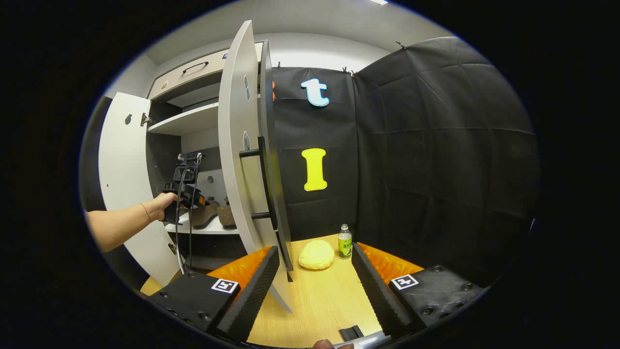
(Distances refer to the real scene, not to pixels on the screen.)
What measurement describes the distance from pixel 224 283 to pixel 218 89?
0.756m

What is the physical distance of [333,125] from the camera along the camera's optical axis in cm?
109.1

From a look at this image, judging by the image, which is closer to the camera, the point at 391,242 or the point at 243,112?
the point at 243,112

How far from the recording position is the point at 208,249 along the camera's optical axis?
1.858 ft

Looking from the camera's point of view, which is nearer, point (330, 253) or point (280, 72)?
point (330, 253)

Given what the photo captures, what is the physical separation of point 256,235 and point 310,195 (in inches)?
35.46

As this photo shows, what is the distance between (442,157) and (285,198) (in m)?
0.988

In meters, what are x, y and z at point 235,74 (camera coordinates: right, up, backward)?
(-0.105, 0.163, -0.148)

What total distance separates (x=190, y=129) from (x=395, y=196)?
4.007ft

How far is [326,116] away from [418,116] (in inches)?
25.99

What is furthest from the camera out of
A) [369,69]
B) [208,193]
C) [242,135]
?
[369,69]

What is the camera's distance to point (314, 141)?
1062 millimetres

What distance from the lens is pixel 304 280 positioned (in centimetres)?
58.1

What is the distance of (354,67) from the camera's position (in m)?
1.048

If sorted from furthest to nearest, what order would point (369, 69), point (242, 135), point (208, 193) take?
point (369, 69)
point (208, 193)
point (242, 135)

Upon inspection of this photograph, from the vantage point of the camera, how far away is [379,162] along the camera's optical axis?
0.978 m

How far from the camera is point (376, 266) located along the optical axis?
9.0 centimetres

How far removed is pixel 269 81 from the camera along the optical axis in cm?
43.5

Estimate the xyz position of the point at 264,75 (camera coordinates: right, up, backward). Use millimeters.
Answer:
(-139, 349, -355)

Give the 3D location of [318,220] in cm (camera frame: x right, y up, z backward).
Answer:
(5.9, -37.0, -116.2)

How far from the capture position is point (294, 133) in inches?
39.83

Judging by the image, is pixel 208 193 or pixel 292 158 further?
pixel 292 158

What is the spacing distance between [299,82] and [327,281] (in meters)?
1.420
